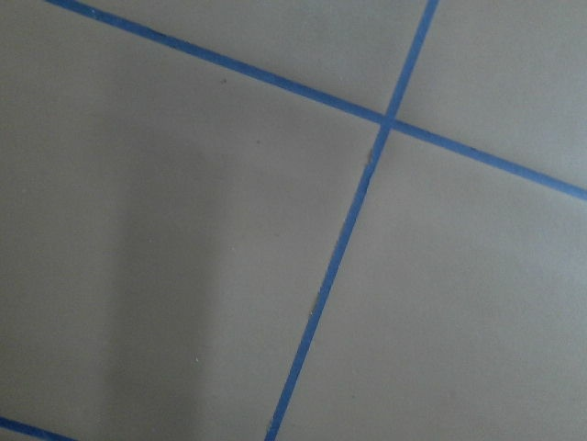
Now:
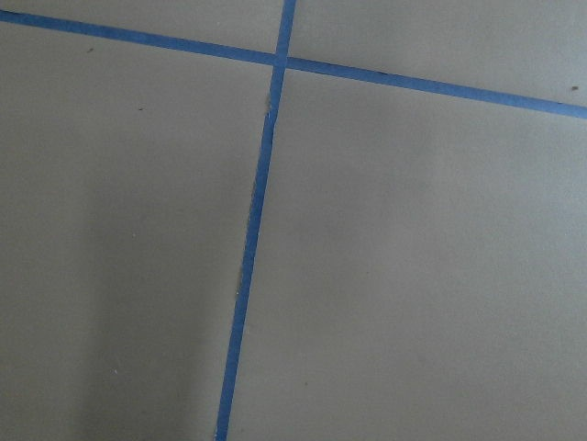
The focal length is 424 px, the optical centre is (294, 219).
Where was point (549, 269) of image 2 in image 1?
[573, 341]
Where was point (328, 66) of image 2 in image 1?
[427, 134]
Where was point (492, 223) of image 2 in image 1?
[535, 294]
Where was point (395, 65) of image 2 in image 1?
[485, 144]
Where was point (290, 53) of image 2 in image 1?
[397, 117]
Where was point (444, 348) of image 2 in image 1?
[472, 389]
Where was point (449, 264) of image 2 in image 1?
[492, 321]
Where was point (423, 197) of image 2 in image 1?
[483, 261]
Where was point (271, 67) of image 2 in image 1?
[378, 125]
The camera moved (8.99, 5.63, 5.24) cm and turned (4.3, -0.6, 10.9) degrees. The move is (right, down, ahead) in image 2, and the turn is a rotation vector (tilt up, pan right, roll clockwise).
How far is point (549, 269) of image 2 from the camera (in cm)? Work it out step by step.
Same point in image 1: (573, 341)
Lens distortion: small
With the camera's turn undone = (573, 341) rotated by (-4.3, 0.6, -10.9) degrees = (607, 320)
Parallax in x = 607 - 549 = 58 px
Pixels from centre = 607 - 294 = 313 px
Depth = (focal length · move right - pixels from centre · move ahead) / parallax = (424 · 8.99 - 313 · 5.24) / 58 = (3811.76 - 1640.12) / 58 = 2171.64 / 58 = 37.4 cm
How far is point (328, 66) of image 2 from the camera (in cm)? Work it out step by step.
Same point in image 1: (427, 134)
Lens distortion: small
With the camera's turn undone = (427, 134) rotated by (-4.3, 0.6, -10.9) degrees = (415, 143)
Parallax in x = 415 - 328 = 87 px
Pixels from centre = 415 - 294 = 121 px
Depth = (focal length · move right - pixels from centre · move ahead) / parallax = (424 · 8.99 - 121 · 5.24) / 87 = (3811.76 - 634.04) / 87 = 3177.72 / 87 = 36.5 cm
